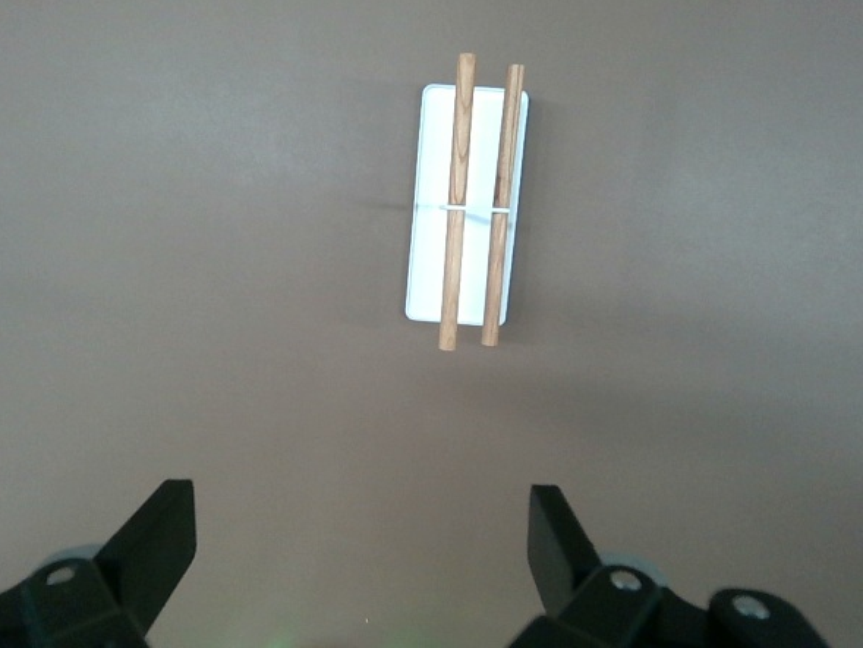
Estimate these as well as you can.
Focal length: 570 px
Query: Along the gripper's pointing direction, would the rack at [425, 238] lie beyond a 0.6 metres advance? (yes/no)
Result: No.
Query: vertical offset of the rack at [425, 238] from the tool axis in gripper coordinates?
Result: Up: 0.091 metres.
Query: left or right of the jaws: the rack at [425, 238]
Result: Right.
